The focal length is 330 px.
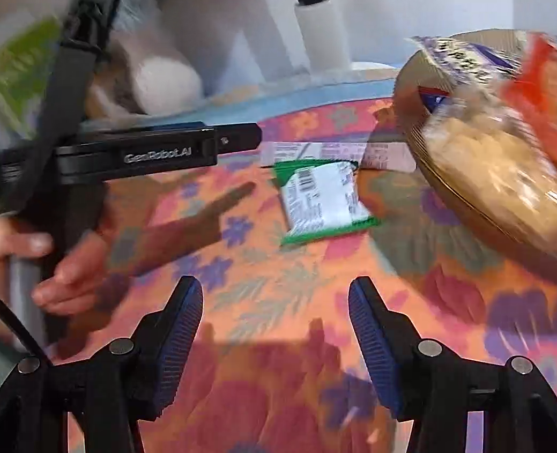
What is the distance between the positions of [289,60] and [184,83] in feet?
0.500

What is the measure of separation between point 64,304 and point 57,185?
0.251ft

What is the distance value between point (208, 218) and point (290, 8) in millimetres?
300

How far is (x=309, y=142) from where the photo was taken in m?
0.289

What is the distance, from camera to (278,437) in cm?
14.9

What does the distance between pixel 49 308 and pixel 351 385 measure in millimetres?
173

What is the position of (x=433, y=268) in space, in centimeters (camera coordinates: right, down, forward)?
(9.5, 2.7, 18.6)

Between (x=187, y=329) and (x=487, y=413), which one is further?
(x=187, y=329)

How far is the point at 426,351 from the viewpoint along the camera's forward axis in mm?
75

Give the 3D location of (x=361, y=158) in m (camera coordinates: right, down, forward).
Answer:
(0.068, -0.054, 0.260)

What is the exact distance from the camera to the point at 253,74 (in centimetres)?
45.3

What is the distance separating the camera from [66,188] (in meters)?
0.143

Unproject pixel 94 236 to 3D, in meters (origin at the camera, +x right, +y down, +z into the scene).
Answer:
(-0.106, 0.008, 0.169)

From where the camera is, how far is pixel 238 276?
22.8cm

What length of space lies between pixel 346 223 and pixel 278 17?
0.321 meters

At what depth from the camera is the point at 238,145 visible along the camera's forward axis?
0.188 metres

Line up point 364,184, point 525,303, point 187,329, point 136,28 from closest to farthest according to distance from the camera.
point 187,329
point 525,303
point 364,184
point 136,28

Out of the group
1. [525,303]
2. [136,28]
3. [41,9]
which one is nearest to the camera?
[525,303]

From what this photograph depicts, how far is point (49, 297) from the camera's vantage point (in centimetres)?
14.6

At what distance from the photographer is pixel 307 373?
0.170 metres

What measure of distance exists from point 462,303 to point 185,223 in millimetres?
226

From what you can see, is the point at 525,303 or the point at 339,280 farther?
the point at 339,280
